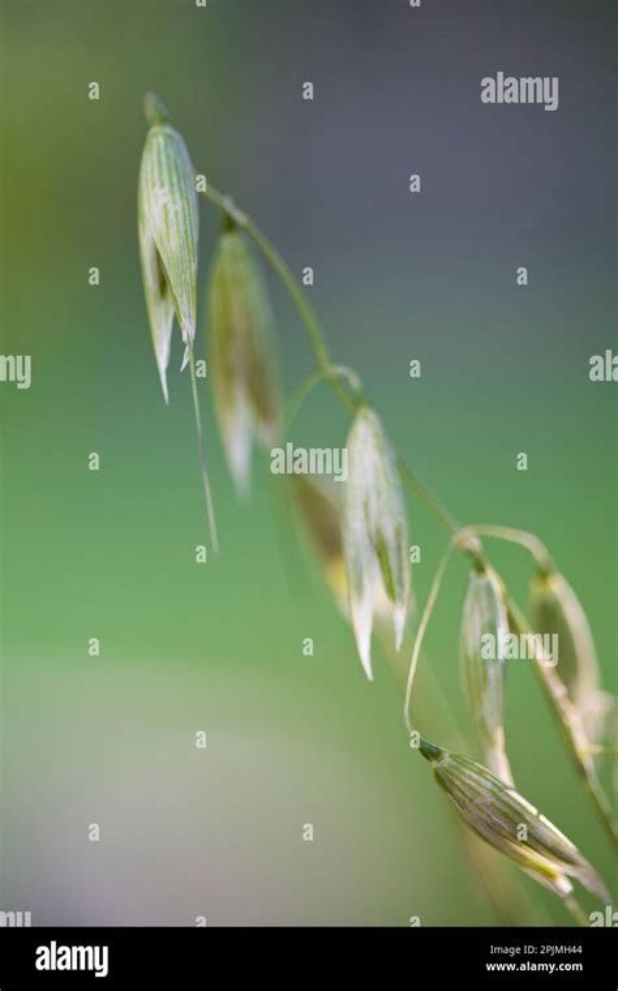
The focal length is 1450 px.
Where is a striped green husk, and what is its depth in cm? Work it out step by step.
Position in the image: (167, 239)
Edges: (164, 127), (164, 390)
Size in pixels = 390 - 127 = 263 px
True size ≈ 2.2 cm
Distance = focal length · true size / size in pixels = 1450 · 2.2 / 263 = 12.1 cm
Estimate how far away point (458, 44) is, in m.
0.168
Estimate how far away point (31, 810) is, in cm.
17.4
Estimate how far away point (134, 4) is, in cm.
16.2
